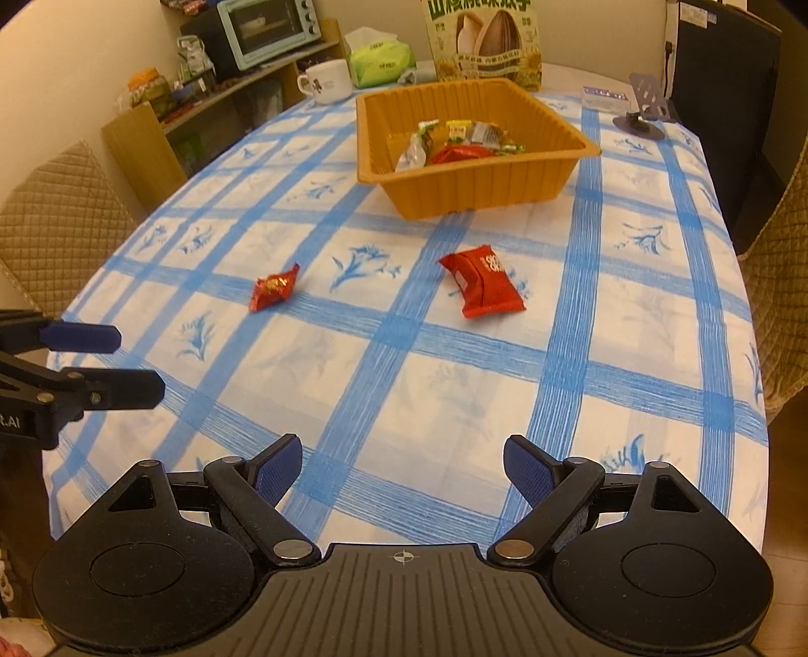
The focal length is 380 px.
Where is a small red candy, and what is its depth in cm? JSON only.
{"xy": [272, 292], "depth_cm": 29.3}
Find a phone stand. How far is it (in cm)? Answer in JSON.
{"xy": [644, 114], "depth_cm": 37.8}
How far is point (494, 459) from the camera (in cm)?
20.4
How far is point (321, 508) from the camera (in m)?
0.20
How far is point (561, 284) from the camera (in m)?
0.27
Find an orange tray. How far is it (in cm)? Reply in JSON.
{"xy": [484, 189], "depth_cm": 31.1}
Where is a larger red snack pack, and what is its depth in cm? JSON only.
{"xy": [482, 288], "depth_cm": 25.2}
